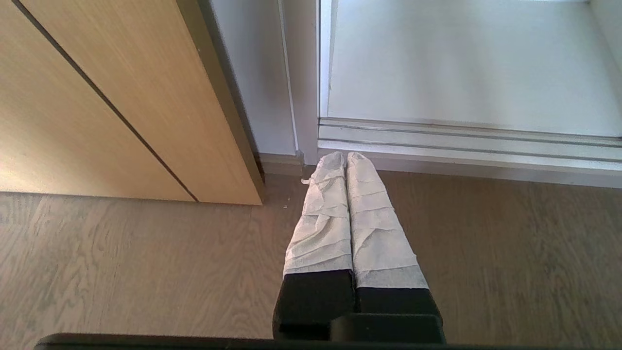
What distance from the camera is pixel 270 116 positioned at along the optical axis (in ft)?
1.992

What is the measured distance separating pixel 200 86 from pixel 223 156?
168mm

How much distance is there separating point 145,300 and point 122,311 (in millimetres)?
48

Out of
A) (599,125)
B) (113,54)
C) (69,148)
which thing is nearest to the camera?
(113,54)

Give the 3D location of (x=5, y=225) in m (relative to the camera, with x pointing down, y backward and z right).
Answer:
(0.104, -0.724, -0.709)

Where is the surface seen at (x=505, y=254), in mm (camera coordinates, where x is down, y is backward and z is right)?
(165, -699, 428)

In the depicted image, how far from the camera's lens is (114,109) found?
0.431 m

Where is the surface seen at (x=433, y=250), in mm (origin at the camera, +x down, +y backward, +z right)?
(155, -704, 268)

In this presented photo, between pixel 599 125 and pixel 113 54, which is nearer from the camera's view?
pixel 113 54

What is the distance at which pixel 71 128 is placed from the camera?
1.564 feet

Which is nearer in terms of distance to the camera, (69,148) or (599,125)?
(69,148)

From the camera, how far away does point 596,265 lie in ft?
2.252

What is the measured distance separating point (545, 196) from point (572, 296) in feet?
0.750

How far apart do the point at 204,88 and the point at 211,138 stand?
112 mm

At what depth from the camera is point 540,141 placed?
743 mm

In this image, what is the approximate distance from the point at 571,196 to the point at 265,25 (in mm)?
800

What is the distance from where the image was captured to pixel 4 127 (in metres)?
0.491

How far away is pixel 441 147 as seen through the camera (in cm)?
73.9

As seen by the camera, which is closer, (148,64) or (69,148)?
(148,64)

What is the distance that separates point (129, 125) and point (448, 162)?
0.656 metres

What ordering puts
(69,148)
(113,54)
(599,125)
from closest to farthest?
(113,54), (69,148), (599,125)

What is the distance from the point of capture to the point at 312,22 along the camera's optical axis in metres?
0.433

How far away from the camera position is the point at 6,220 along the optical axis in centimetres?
72.8
